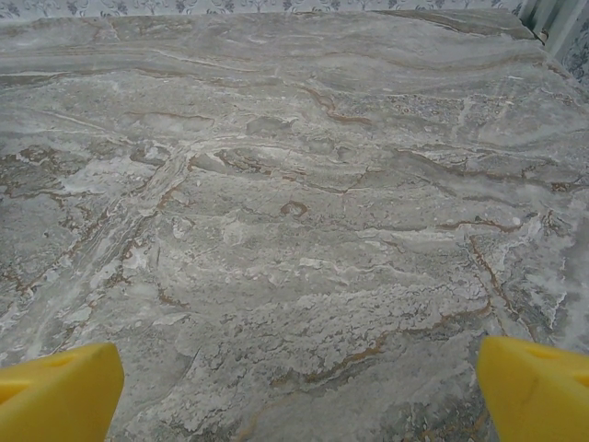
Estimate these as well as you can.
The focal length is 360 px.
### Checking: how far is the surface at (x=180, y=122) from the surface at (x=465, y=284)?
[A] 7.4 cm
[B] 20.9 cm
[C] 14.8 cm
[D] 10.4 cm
B

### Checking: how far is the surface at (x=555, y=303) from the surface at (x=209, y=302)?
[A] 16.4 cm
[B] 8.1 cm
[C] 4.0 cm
A

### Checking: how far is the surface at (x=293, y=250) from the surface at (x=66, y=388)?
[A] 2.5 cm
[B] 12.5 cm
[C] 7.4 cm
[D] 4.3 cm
B

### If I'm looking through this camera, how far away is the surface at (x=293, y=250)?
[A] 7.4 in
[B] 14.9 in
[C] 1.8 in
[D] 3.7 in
A

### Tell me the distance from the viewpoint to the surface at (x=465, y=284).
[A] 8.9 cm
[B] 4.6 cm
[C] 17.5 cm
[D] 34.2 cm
C

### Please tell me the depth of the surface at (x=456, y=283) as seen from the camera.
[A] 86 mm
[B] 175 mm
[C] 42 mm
B

